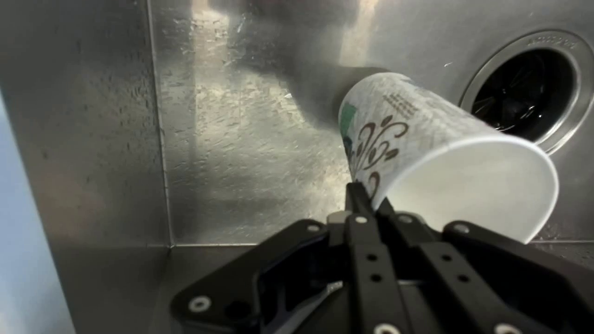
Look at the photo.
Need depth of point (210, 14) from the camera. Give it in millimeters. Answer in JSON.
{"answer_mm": 205}
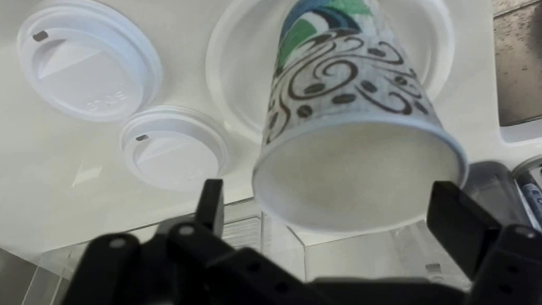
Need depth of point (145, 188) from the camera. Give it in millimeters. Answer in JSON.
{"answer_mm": 354}
